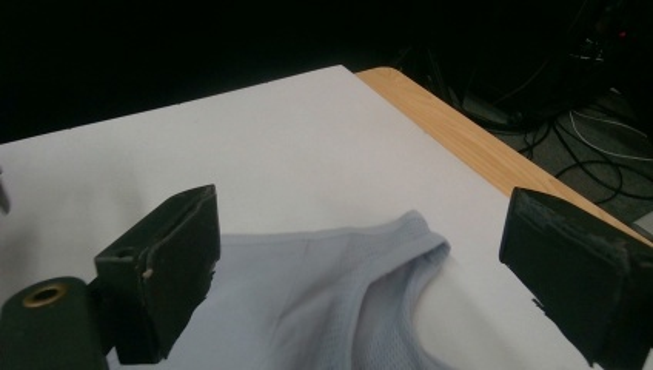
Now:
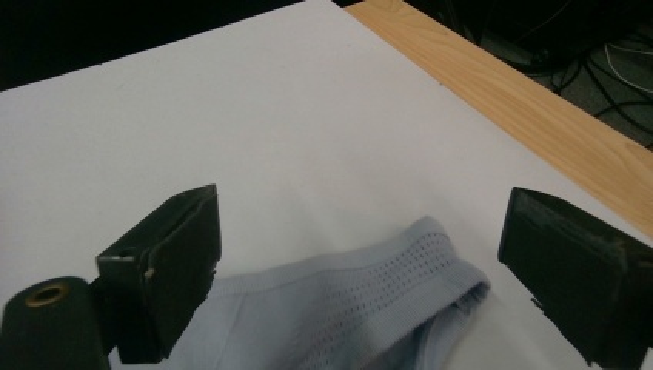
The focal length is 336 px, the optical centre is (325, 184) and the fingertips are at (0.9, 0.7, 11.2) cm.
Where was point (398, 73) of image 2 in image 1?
[395, 123]
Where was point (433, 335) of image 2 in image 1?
[414, 274]
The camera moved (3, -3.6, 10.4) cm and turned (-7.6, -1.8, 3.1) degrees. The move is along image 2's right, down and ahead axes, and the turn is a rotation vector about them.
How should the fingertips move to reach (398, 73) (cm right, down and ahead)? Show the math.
Match in image 1: (395, 123)
Lens distortion: small
With the camera's turn undone = (395, 123) rotated by (7.6, 1.8, -3.1) degrees = (404, 71)
Shift in x = 404 − 398 = 6 px, too small to triangulate
Depth ≈ 29.8 cm
Right of the camera = (x − centre x) × depth / focal length = (398 − 325) × 29.8 / 336 = 6.5 cm
Down from the camera = (y − centre y) × depth / focal length = (73 − 184) × 29.8 / 336 = -9.8 cm
From the fingertips = (right, down, depth) − fingertips = (6.5, -9.8, 29.8) − (0.9, 0.7, 11.2) = (5.6, -10.5, 18.6) cm
Between the fingers? no
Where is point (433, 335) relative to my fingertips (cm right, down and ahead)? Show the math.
Match in image 1: (414, 274)
Lens distortion: small
With the camera's turn undone = (414, 274) rotated by (7.6, 1.8, -3.1) degrees = (426, 223)
Shift in y = 223 − 335 = -112 px
Pixels from centre = 223 − 184 = 39 px
Depth = (focal length × move down − pixels from centre × move ahead) / shift = (336 × (-3.6) − 39 × 10.4) / (-112) = (-1209.6 − 405.6) / (-112) = -1615.2 / (-112) = 14.4 cm
Right of the camera = (x − centre x) × depth / focal length = (433 − 325) × 14.4 / 336 = 4.6 cm
Down from the camera = (y − centre y) × depth / focal length = (335 − 184) × 14.4 / 336 = 6.5 cm
From the fingertips = (right, down, depth) − fingertips = (4.6, 6.5, 14.4) − (0.9, 0.7, 11.2) = (3.7, 5.8, 3.2) cm
Between the fingers? no
